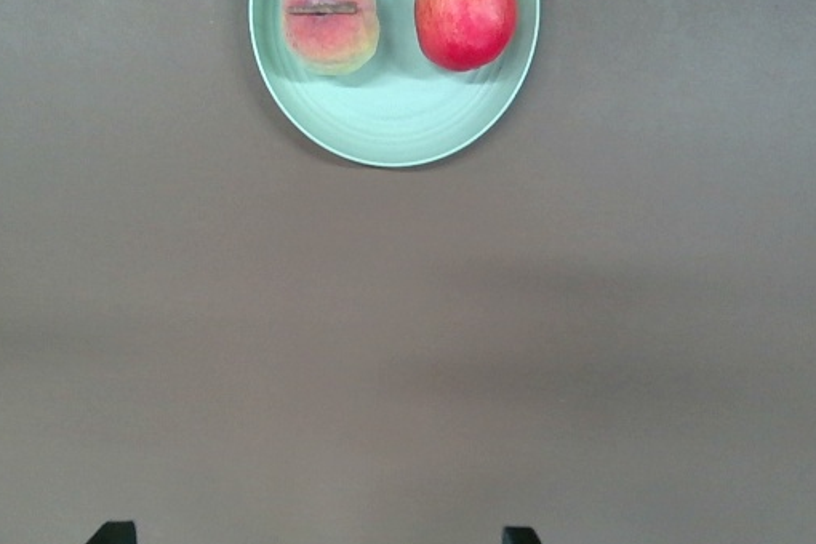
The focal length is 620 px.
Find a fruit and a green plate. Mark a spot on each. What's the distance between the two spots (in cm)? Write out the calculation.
Fruit: pixel (466, 0), depth ≈ 43.7 cm
Green plate: pixel (399, 112), depth ≈ 52.1 cm
Gap in the image plane ≈ 6.9 cm
Depth gap = 52.1 - 43.7 = 8.4 cm
Total distance = √(gap in the image plane² + depth gap²) = √(6.9² + 8.4²) = 10.9 cm
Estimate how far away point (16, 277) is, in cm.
55.9
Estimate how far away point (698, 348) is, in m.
0.60
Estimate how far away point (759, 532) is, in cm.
66.5
